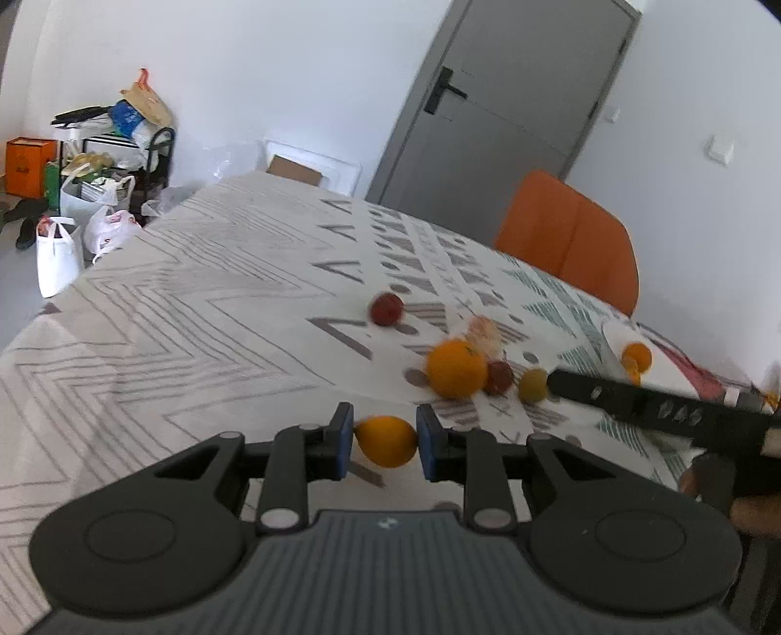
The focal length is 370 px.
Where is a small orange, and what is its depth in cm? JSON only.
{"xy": [387, 439], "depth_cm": 13.1}
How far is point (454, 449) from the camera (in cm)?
10.2
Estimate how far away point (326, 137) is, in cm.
145.4
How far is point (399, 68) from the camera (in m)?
1.281
